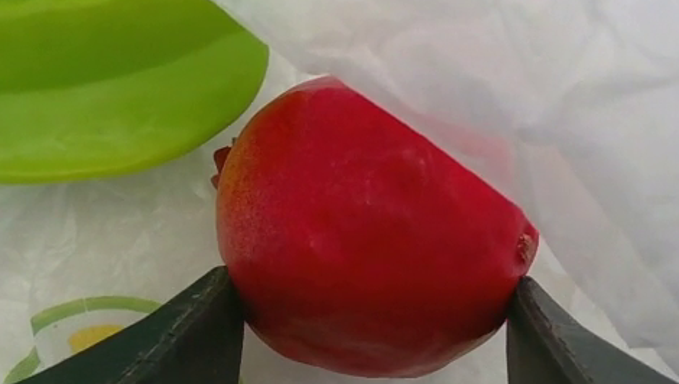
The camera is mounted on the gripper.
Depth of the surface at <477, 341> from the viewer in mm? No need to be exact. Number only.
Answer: 131
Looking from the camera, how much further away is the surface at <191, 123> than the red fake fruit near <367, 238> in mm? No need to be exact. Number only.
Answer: 42
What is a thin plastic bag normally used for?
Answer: It is normally used for carrying or storing things.
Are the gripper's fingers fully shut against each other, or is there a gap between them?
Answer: There is a gap between them
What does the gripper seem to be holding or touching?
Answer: It seems to be holding a rounded red object that looks like a fruit.
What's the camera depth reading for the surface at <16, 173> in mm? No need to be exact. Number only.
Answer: 148
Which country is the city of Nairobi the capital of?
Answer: Kenya
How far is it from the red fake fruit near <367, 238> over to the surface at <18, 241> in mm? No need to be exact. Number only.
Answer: 103
